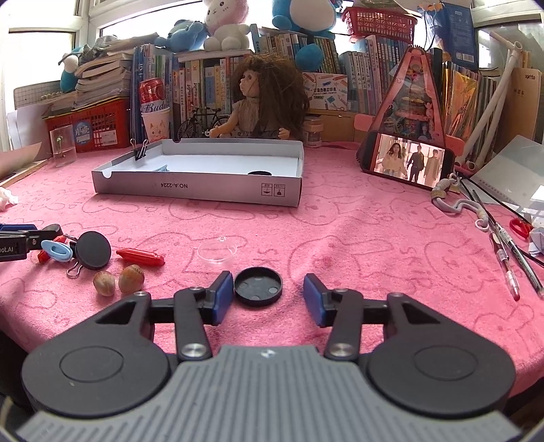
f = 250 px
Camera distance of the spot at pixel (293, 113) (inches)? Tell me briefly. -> Along the camera's viewing axis, the spot at pixel (293, 113) is 20.0 inches out.
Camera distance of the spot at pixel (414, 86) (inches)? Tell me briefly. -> Along the camera's viewing axis, the spot at pixel (414, 86) is 14.0 inches out.
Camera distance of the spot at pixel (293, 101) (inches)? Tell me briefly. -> Along the camera's viewing axis, the spot at pixel (293, 101) is 19.3 inches out.
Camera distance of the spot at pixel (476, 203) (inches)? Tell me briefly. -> Along the camera's viewing axis, the spot at pixel (476, 203) is 11.7 inches out.
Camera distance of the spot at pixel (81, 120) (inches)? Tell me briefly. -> Along the camera's viewing axis, the spot at pixel (81, 120) is 23.6 inches out.
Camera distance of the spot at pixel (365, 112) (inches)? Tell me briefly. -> Along the camera's viewing axis, the spot at pixel (365, 112) is 23.3 inches out.
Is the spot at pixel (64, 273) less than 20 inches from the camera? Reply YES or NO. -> YES
